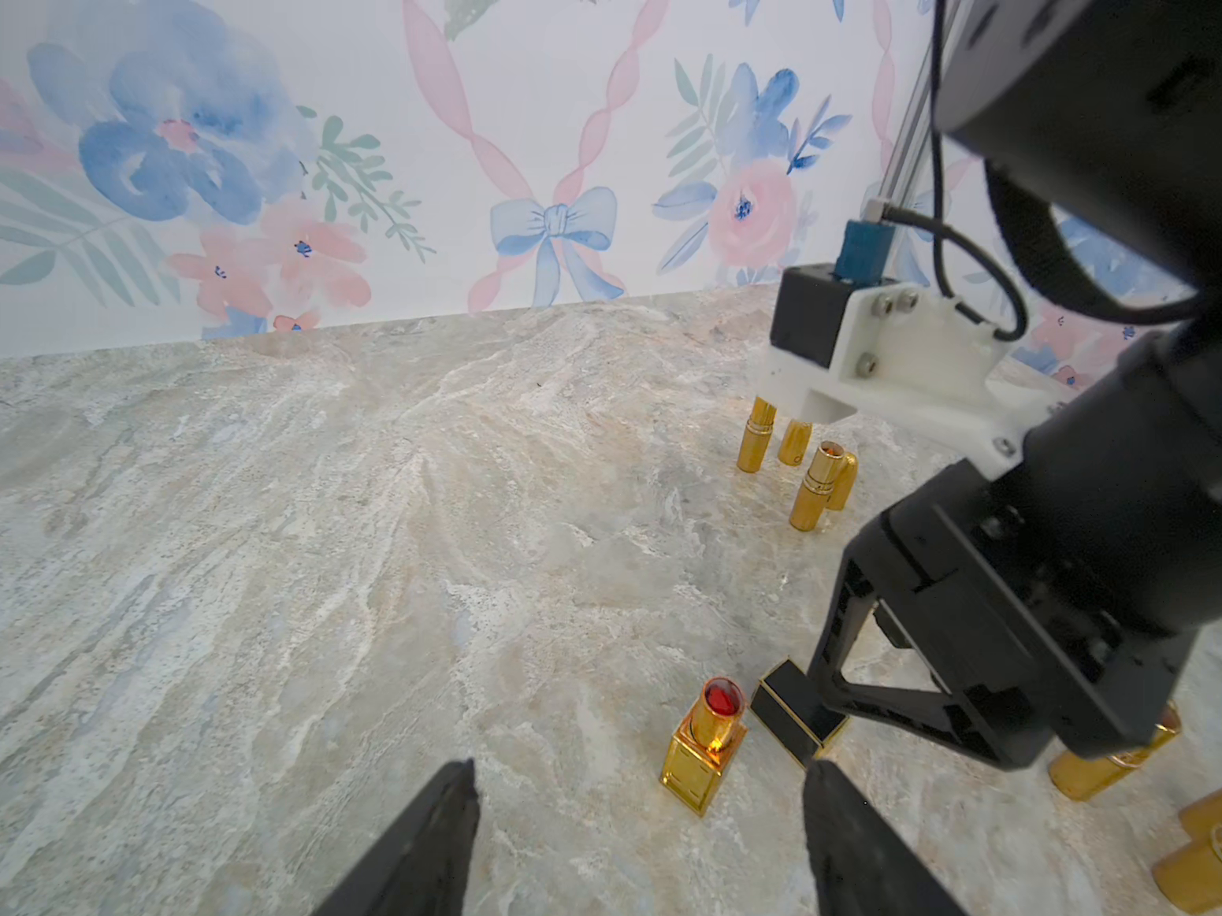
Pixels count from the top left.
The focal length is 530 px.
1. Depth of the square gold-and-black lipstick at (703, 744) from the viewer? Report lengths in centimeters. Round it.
Roughly 20 cm from the viewpoint.
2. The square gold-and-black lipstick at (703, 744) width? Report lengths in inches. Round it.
Maybe 1 in.
